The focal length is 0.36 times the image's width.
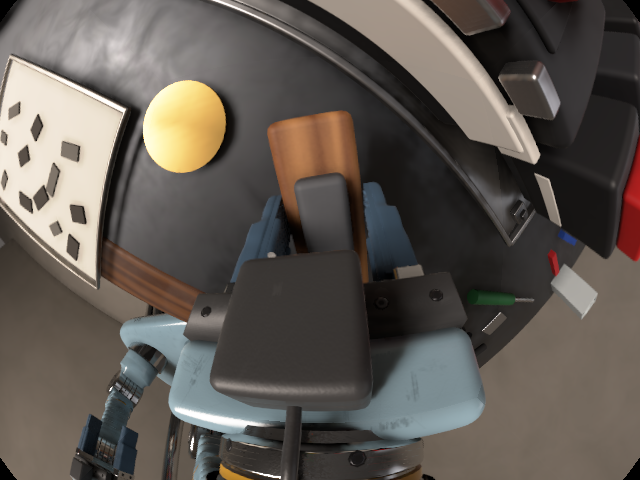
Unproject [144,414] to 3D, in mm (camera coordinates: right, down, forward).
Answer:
(-1062, 1056, 836)

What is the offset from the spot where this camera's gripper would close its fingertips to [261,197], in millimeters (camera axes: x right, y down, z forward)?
(-60, -18, 60)

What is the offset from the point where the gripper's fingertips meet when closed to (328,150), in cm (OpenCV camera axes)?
(0.1, -2.7, -3.2)

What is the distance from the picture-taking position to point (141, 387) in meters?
0.53

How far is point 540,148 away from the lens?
4.86 inches

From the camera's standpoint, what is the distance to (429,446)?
1037mm

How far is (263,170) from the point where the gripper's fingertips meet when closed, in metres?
0.08

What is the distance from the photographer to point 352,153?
12.6 cm

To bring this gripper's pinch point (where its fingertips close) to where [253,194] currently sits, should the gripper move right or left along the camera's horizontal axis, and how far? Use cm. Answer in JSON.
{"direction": "left", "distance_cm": 6.7}

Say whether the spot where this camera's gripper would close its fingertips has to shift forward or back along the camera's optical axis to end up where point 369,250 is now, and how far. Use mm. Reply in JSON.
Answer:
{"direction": "back", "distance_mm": 25}

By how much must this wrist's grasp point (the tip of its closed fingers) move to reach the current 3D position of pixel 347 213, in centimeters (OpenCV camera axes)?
(1.2, 0.8, -2.2)

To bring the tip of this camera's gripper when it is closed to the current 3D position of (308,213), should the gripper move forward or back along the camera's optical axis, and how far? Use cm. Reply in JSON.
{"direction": "back", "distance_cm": 2.4}

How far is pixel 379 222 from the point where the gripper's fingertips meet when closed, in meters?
0.05

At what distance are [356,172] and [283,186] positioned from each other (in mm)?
44

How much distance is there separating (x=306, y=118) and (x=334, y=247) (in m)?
0.08

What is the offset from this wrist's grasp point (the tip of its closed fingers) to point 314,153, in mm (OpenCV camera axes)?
(-7, -26, -31)

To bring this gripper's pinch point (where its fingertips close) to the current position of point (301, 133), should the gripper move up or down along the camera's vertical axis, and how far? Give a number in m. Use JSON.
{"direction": "up", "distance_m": 0.036}

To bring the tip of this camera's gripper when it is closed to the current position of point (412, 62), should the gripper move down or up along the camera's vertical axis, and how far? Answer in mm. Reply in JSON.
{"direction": "up", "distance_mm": 71}

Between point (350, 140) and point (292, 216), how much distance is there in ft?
0.19

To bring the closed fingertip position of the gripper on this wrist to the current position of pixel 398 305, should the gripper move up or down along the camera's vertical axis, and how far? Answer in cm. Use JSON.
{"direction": "down", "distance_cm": 4.3}
